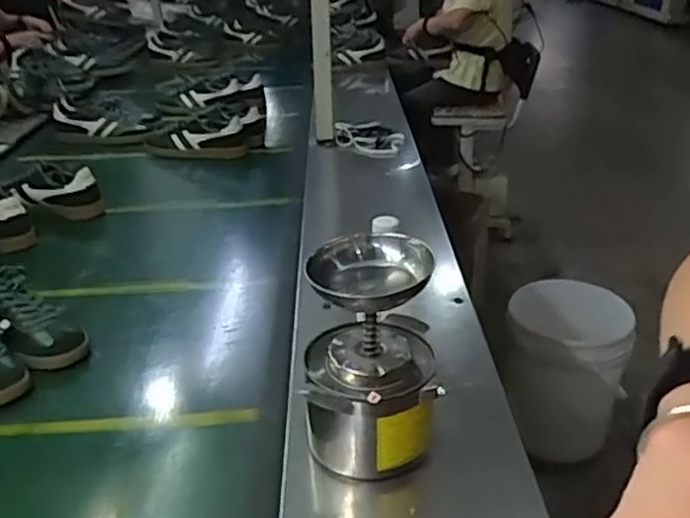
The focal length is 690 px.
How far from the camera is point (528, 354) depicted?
1700 mm

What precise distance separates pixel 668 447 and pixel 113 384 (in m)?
0.892

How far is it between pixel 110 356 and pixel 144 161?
41.40 inches

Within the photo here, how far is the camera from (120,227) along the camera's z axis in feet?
4.890

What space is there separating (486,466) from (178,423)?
38.8 centimetres

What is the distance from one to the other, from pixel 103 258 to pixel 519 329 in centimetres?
100.3

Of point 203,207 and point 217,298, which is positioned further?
point 203,207

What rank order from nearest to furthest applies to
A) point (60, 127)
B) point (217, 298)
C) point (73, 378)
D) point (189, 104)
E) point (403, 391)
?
point (403, 391)
point (73, 378)
point (217, 298)
point (60, 127)
point (189, 104)

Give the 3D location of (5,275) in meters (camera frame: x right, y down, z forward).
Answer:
(-0.509, 0.025, 1.051)

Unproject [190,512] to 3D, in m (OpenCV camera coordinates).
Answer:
(-0.164, 0.271, 0.736)

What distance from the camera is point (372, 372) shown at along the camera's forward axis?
2.296ft

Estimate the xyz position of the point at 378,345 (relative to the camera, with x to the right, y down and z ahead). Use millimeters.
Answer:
(36, 94, 744)

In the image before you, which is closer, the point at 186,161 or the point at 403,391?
the point at 403,391

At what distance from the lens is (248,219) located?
155.7 centimetres

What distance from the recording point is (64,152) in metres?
2.104

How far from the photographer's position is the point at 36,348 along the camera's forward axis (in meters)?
0.986

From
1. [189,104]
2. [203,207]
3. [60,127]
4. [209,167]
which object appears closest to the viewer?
[203,207]

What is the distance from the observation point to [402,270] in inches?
28.42

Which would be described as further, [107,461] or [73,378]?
[73,378]

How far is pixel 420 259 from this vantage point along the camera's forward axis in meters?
0.668

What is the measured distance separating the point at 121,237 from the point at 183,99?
3.766 ft

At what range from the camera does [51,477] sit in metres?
0.800

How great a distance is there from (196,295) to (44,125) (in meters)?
1.326
